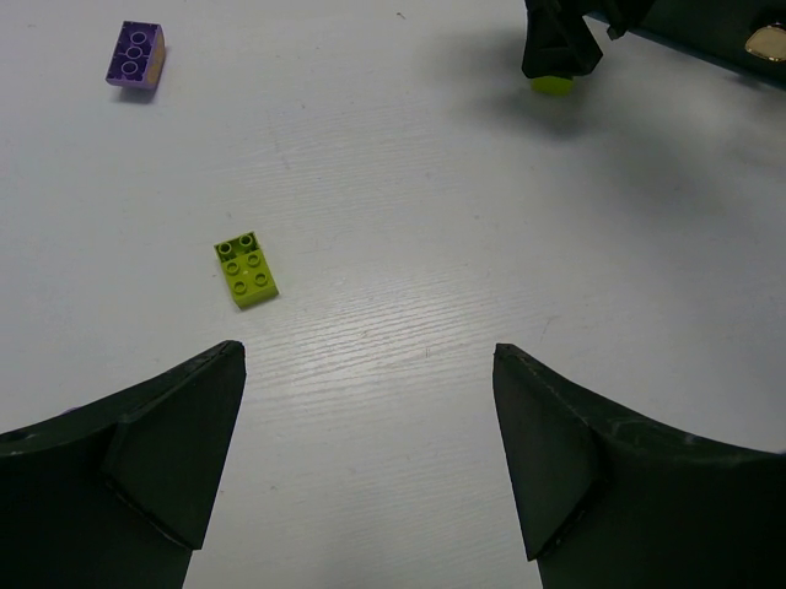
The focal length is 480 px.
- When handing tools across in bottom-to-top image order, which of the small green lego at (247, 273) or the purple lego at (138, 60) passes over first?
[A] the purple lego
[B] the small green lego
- [B]
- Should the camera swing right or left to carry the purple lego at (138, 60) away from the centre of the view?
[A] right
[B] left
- [A]
